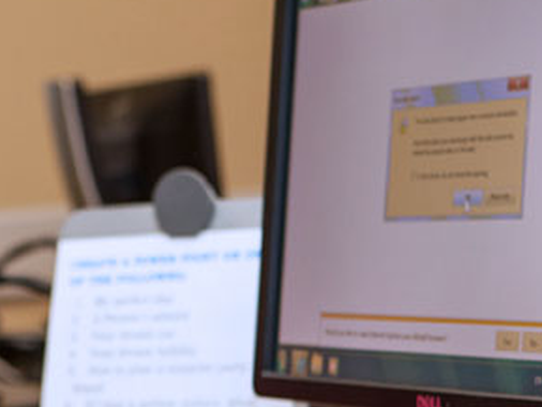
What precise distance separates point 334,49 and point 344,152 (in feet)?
0.25

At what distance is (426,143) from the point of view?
1299 millimetres

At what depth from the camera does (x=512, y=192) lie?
1.24 metres

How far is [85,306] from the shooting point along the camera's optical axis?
1.60 m

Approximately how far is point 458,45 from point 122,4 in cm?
296

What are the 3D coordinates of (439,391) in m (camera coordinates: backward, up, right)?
(-1.28, -0.12, 0.11)

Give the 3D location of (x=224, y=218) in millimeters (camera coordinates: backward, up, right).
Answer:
(-1569, -12, -39)

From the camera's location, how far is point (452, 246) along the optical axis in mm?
1274

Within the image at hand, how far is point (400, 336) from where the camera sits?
4.31 ft

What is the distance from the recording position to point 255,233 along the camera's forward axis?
1540 mm

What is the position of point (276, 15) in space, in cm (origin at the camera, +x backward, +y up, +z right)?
(-142, 14, 0)

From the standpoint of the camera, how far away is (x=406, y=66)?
4.33 feet

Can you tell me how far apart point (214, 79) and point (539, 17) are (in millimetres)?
3153

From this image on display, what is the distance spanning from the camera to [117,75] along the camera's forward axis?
430cm

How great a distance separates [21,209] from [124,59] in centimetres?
41

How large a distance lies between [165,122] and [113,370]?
1330mm

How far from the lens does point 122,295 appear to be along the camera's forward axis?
1591 millimetres
